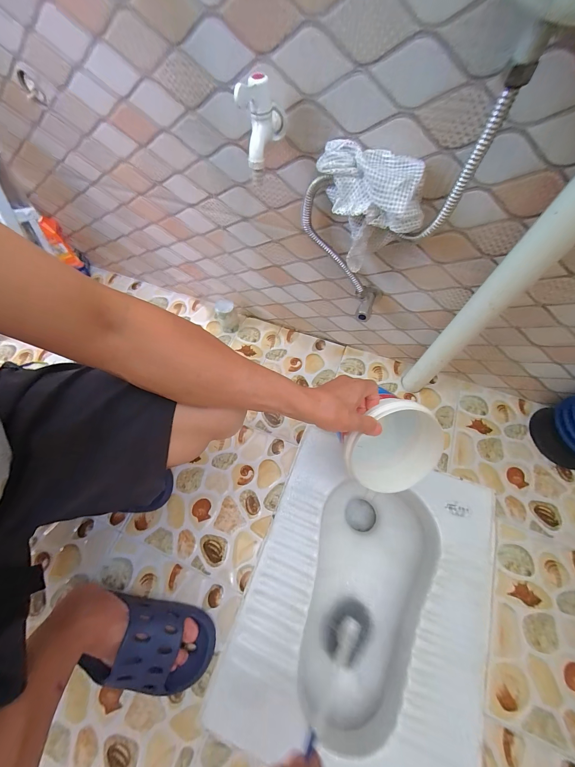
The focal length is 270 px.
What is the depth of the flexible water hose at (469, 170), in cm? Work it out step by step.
Edges: (330, 256), (538, 62)
Physical span ≈ 40.8 cm
Span in the image = √((538 − 330)² + (256 − 62)²) = 284 px
Distance from the camera = focal length × physical span ÷ span in the image = 270 × 40.8 ÷ 284 = 38.8 cm
